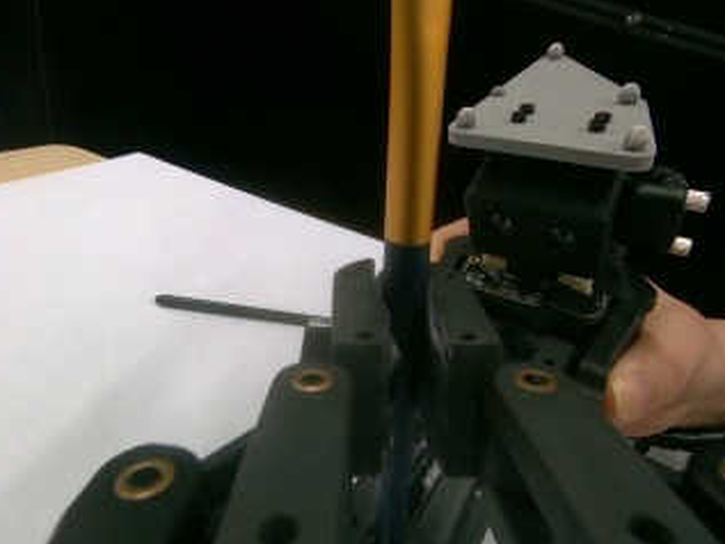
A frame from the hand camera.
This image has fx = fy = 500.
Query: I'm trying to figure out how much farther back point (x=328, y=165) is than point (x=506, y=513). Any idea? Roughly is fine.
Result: The additional distance from the camera to point (x=328, y=165), beyond point (x=506, y=513), is 42 inches.
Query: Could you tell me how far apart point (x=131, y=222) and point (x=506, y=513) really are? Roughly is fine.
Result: The distance of point (x=131, y=222) from point (x=506, y=513) is about 16 inches.
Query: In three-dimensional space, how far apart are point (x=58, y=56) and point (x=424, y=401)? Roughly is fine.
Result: The segment joining point (x=58, y=56) and point (x=424, y=401) has a length of 59 inches.
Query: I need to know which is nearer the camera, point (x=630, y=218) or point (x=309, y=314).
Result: Of point (x=630, y=218) and point (x=309, y=314), the lower depth value goes to point (x=630, y=218).
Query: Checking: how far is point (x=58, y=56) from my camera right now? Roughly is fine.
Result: From the lens, point (x=58, y=56) is about 48 inches away.
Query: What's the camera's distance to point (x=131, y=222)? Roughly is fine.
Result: The camera depth at point (x=131, y=222) is 16 inches.
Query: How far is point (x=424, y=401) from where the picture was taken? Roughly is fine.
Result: The estimated depth of point (x=424, y=401) from the camera is 3 inches.
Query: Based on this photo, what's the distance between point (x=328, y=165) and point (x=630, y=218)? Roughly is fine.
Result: The Euclidean distance from point (x=328, y=165) to point (x=630, y=218) measures 41 inches.
